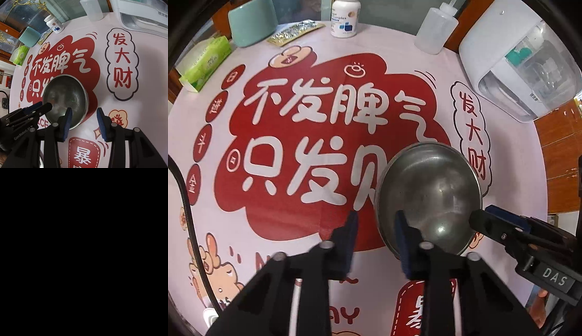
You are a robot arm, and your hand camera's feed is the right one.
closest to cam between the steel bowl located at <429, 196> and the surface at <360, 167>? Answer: That would be the steel bowl located at <429, 196>.
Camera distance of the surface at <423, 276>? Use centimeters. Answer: It's about 6.4 cm away.
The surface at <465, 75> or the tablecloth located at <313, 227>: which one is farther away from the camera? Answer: The surface at <465, 75> is more distant.
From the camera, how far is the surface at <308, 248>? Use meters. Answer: Depth: 0.148 m.
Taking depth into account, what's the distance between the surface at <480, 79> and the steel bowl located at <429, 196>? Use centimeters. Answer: It comes to 25.7 cm.
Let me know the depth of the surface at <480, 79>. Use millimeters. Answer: Depth: 207 mm.
